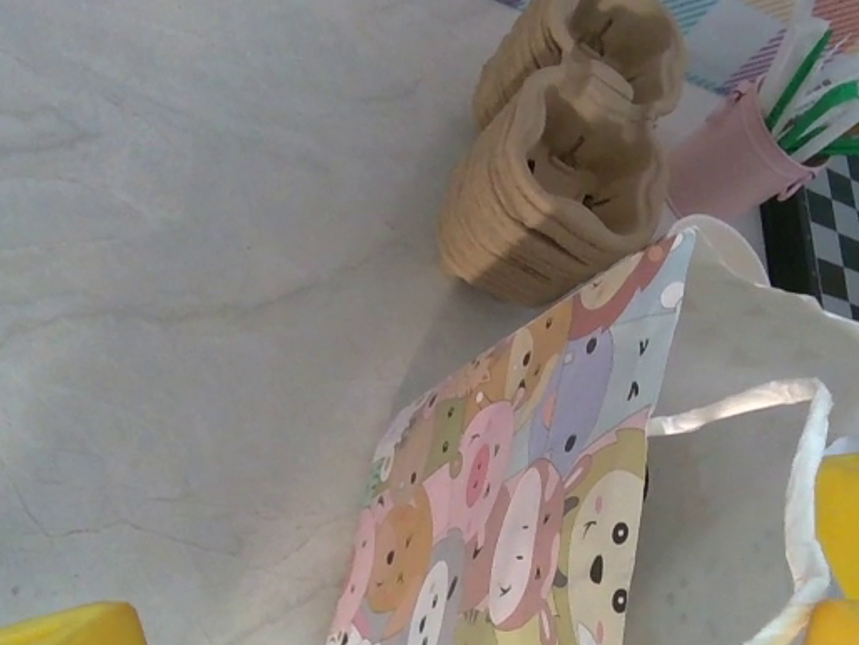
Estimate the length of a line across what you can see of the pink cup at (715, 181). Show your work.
Actual size ≈ 11.0 cm
Endpoints: (677, 213), (771, 136)
Size in the image = √((771 − 677)² + (213 − 136)²) = 122 px
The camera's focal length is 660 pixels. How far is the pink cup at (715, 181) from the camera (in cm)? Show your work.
Depth = focal length × actual size / size in the image = 660 × 11.0 / 122 = 59.5 cm
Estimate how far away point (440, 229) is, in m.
0.437
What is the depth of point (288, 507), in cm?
38.5
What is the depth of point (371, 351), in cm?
43.7
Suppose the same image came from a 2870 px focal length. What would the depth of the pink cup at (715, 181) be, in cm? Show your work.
Depth = focal length × actual size / size in the image = 2870 × 11.0 / 122 = 258.8 cm
